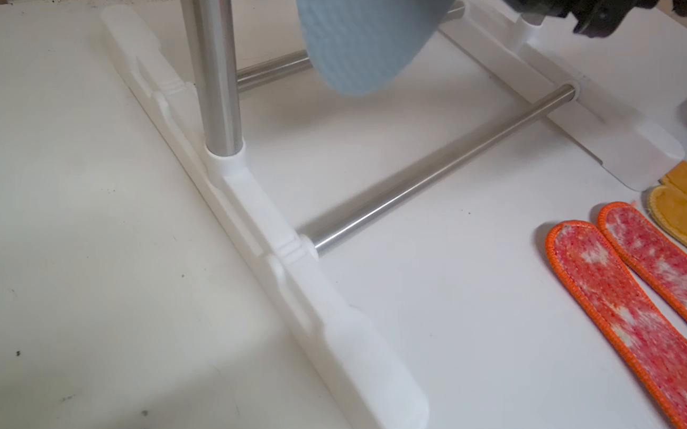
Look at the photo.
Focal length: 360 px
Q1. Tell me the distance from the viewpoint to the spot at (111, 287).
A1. It's about 21.9 cm away.

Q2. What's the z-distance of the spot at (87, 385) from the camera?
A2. Maybe 18.5 cm.

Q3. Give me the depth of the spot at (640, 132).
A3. About 36.1 cm.

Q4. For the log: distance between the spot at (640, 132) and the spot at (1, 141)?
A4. Roughly 55.3 cm in a straight line.

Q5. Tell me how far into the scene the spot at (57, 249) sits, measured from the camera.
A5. It's 22.6 cm away.

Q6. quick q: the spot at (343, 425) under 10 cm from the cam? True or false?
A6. False

